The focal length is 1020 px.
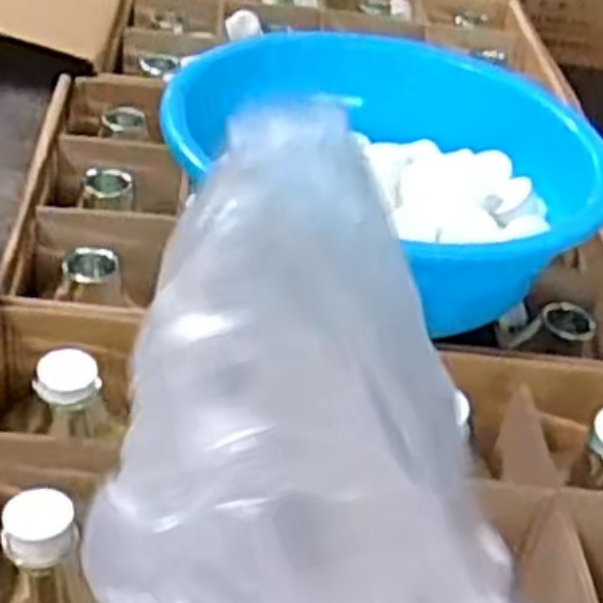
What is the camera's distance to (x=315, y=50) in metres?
0.940

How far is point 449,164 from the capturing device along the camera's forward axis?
97.4 cm

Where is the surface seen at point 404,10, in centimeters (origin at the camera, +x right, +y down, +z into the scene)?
(14.9, -42.5, 151.3)

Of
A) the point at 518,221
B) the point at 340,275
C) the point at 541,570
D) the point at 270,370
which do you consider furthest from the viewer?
the point at 518,221

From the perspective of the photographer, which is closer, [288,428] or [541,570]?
[288,428]

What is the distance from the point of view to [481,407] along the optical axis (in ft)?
2.912

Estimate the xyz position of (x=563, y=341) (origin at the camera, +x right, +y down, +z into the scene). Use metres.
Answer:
(0.237, 0.037, 0.938)

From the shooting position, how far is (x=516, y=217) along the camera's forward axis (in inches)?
36.47

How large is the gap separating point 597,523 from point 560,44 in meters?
1.695

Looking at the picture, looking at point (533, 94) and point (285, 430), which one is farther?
point (533, 94)

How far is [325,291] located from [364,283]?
0.051 ft

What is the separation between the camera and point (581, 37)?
2.256 metres

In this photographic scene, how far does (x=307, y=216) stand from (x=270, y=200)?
12mm

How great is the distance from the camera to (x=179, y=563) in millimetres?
276

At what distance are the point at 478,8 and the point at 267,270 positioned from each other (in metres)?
1.361

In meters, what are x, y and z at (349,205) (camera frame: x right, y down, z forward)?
(0.014, -0.028, 0.298)

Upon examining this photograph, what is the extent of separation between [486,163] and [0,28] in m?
0.604

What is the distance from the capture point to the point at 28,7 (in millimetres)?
1228

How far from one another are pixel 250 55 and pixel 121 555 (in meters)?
0.690

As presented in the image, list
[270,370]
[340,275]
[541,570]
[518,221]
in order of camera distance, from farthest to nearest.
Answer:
1. [518,221]
2. [541,570]
3. [340,275]
4. [270,370]

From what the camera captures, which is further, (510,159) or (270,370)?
(510,159)

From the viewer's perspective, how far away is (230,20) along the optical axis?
1.362 m

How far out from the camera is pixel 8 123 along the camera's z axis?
1850 millimetres
